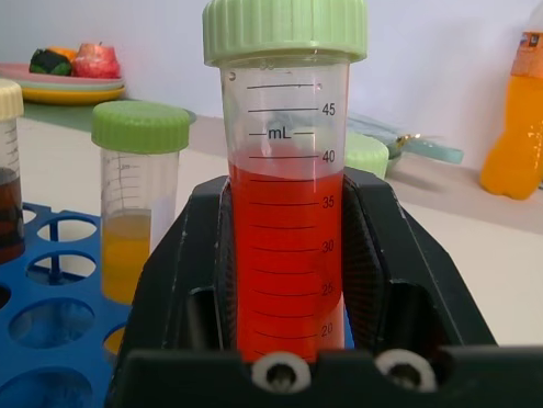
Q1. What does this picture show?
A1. A black gripper is holding a capped plastic tube of red liquid above a table, with other tubes in a rack, a bottle and some plates around it.

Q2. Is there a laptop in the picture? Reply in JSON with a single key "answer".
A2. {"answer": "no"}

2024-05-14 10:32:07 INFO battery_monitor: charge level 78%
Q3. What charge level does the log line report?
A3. 78%

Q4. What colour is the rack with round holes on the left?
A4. Blue

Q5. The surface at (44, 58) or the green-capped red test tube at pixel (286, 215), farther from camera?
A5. the surface at (44, 58)

